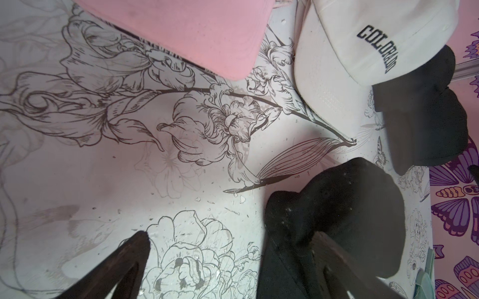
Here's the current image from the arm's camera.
[request] From the jaws, how far left or right is the patched black cap at (350, 203)? No need to be exact. Tell me briefly.
[reply] Something like 10cm right.
[request] how much further forward from the jaw tips to the patched black cap at (350, 203)
No need to be exact. Tell me briefly.
[reply] Estimated 5cm.
